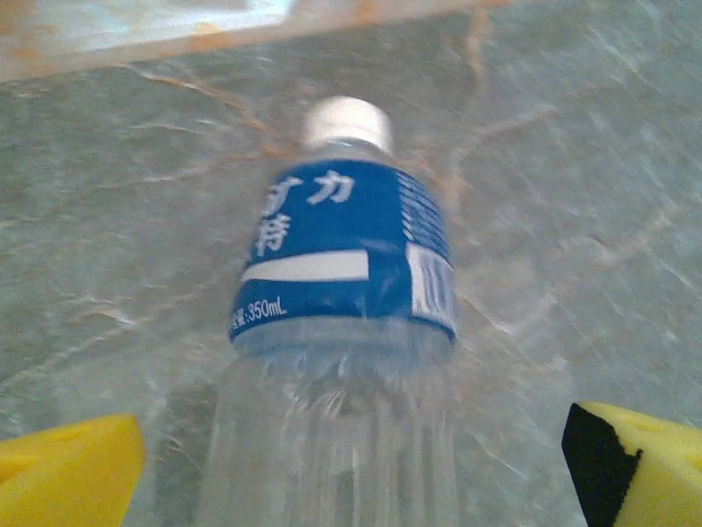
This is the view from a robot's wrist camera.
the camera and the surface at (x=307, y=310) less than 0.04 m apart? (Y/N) N
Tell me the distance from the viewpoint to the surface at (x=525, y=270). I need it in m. 0.177 m
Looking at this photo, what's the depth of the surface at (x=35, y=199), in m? 0.157 m
